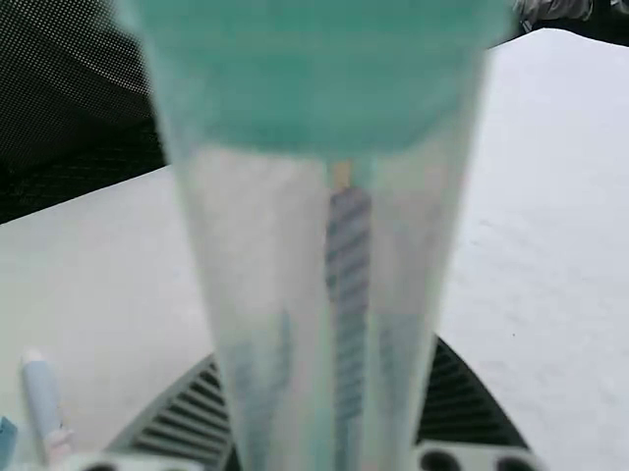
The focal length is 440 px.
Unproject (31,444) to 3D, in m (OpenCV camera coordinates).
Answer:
(-0.152, 0.112, 0.237)

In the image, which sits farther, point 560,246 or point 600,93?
point 600,93

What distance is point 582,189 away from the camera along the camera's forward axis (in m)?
0.352

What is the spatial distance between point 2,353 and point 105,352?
0.073 m

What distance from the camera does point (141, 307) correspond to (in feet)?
1.011

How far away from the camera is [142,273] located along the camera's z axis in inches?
13.20

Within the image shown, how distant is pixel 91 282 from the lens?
334 millimetres

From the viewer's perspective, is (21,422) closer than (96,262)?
Yes

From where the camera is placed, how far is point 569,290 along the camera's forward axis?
0.276 m

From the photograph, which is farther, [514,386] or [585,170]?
[585,170]

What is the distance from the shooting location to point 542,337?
0.253 meters

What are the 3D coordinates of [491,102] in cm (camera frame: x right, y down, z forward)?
(19.2, -14.7, 48.6)

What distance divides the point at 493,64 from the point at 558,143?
0.685 ft

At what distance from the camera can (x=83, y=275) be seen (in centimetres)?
34.1

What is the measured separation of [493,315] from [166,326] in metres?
0.207

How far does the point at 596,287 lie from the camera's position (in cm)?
27.6

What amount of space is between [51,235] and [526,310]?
0.378 meters

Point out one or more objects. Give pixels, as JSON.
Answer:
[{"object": "pouch", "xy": [324, 246]}]
